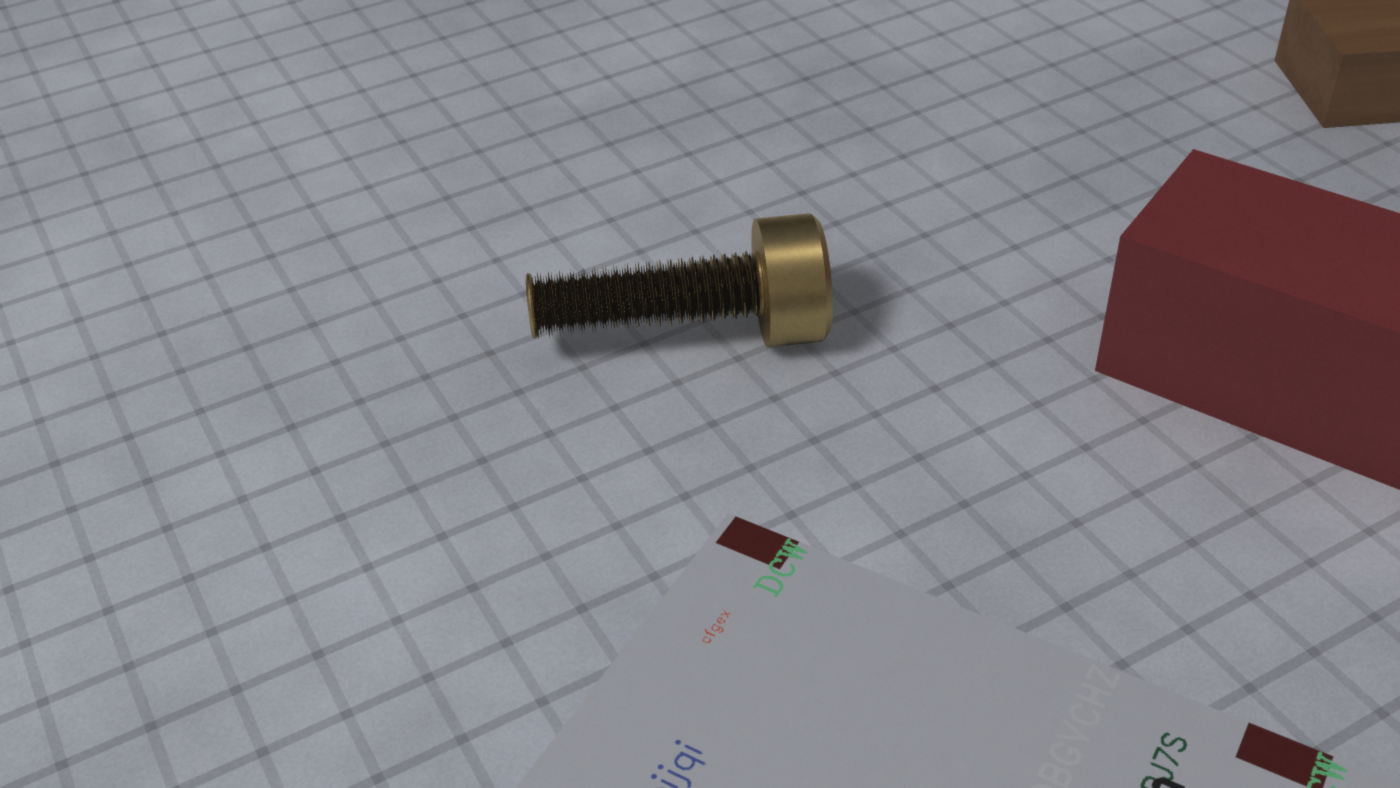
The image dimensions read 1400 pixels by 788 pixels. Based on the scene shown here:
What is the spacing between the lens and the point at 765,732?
0.836ft

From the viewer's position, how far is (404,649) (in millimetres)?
301

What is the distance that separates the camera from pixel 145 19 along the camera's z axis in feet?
1.631

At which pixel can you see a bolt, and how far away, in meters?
(724, 286), 0.352 meters

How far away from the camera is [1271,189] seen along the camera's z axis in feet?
1.117

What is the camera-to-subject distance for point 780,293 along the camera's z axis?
0.345 meters

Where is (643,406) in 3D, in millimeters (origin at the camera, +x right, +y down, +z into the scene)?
(-13, 3, 351)

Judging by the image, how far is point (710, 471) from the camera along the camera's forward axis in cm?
33.5

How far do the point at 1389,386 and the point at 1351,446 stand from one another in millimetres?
19

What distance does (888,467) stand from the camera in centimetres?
33.4

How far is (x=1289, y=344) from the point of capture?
12.58 inches

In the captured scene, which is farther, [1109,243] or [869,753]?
[1109,243]

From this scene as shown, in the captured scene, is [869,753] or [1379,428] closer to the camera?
[869,753]

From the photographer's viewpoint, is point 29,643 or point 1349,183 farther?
point 1349,183

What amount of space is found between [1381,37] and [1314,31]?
0.059ft

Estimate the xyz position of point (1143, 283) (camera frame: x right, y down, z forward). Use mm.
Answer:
(97, -24, 333)

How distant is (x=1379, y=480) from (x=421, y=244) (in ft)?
0.779

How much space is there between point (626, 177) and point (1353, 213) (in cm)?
18.6
